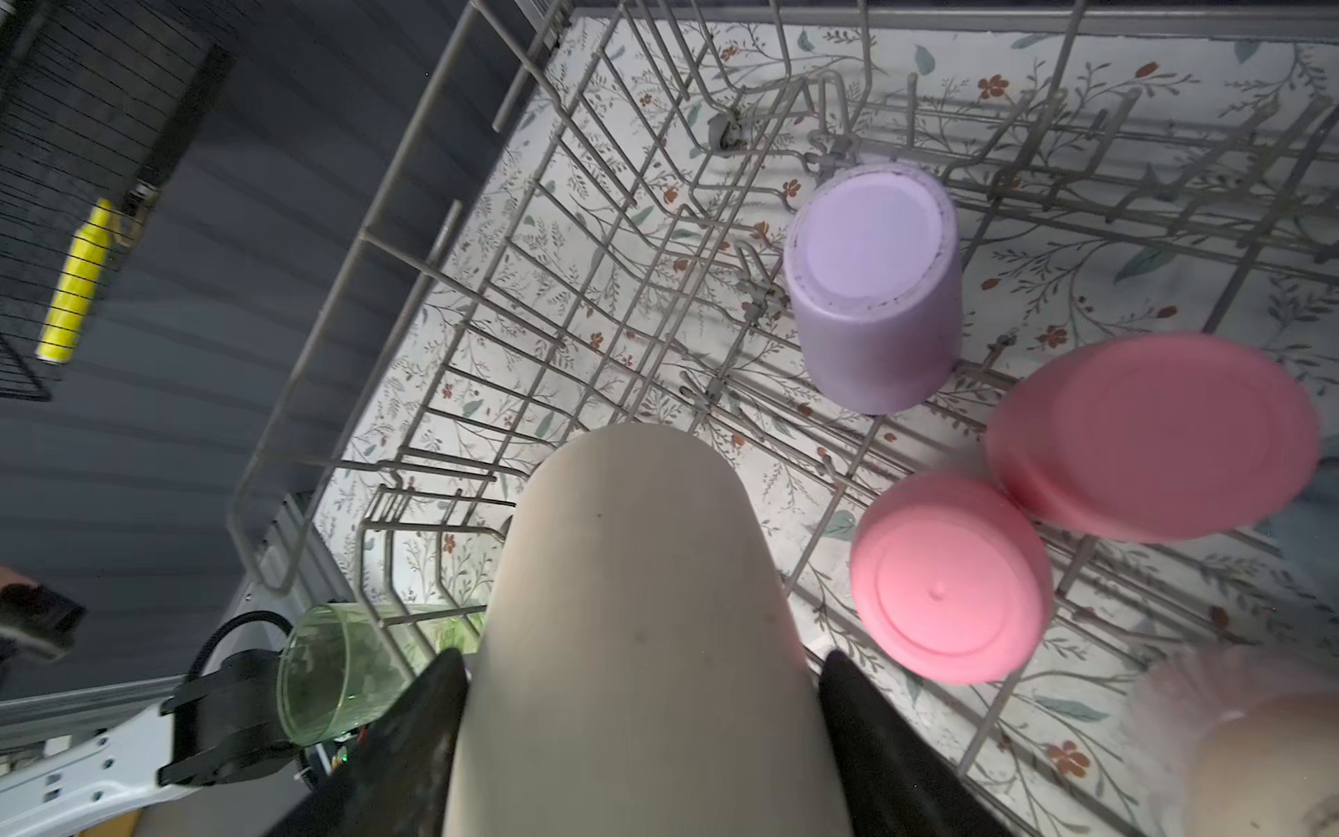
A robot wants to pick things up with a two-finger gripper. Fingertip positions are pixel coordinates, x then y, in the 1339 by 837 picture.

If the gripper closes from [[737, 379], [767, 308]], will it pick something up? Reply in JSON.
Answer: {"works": false, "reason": "too_narrow"}

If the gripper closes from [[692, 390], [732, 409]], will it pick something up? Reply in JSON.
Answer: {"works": false, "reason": "off_balance"}

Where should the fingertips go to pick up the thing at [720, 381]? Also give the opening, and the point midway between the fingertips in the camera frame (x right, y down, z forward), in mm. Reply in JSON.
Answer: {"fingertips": [[724, 327], [783, 361]], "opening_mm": 56, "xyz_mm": [82, -46, 361]}

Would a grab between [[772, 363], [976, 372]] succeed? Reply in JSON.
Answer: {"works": false, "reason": "slips"}

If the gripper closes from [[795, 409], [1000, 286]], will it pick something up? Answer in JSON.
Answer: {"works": false, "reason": "slips"}

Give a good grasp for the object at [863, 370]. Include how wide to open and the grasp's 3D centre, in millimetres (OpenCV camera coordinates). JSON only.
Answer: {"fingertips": [[772, 308], [986, 262]], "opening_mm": 83, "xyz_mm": [96, -48, 200]}

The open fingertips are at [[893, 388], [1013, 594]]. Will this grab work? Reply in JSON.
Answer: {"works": false, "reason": "finger_hits_object"}

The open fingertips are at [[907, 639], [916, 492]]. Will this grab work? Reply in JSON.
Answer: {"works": false, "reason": "too_narrow"}

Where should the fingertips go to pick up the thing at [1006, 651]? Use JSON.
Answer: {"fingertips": [[921, 694], [962, 458]]}

